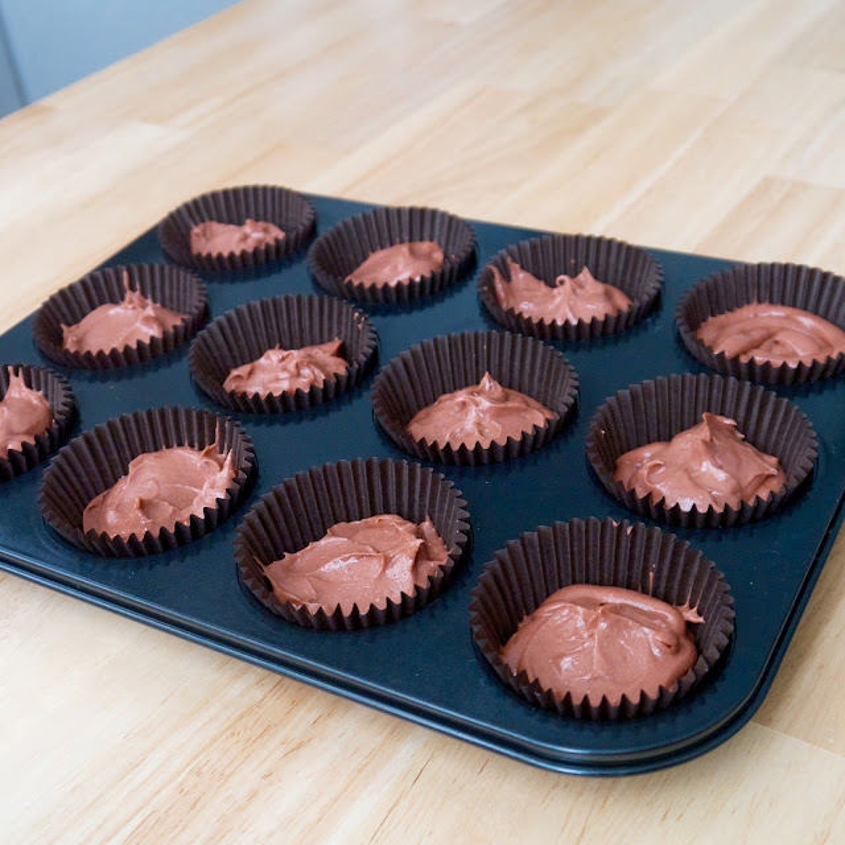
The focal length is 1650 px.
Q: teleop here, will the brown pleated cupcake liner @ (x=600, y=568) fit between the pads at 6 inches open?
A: yep
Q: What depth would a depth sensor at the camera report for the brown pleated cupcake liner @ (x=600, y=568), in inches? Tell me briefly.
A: The depth is 18.3 inches.
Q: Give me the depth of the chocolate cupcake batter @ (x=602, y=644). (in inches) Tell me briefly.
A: Roughly 16.9 inches.
